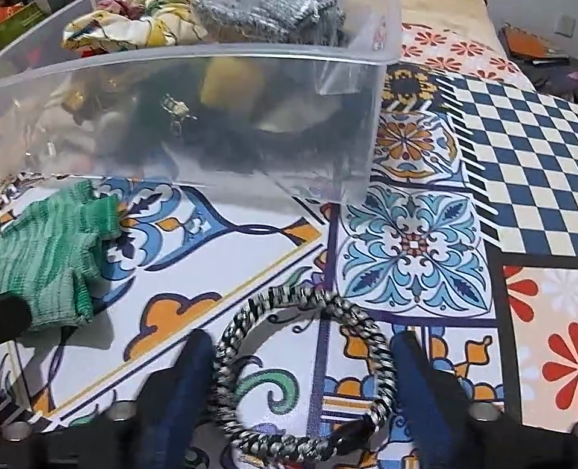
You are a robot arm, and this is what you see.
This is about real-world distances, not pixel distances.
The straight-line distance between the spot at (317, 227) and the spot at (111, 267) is 9.2 centimeters.
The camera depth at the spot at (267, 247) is 15.1 centimeters.
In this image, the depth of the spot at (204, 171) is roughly 16.5 centimeters.
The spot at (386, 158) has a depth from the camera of 18.2 centimeters.
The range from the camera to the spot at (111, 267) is 15.2 centimeters.
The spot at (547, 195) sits 16.0 centimeters from the camera.
